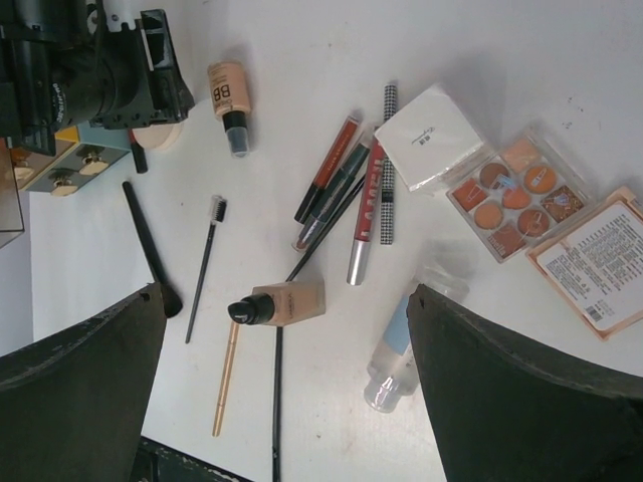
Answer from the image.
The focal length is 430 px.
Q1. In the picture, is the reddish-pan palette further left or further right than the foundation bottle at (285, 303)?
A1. Right.

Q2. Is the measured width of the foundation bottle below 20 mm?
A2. No.

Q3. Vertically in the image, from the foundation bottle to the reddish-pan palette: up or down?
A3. Up.

